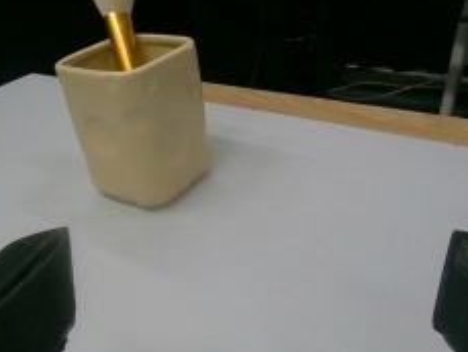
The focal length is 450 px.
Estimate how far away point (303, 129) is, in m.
0.432
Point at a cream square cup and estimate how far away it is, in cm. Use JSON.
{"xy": [135, 117], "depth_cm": 29.8}
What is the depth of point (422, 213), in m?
0.311
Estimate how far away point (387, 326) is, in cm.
24.0
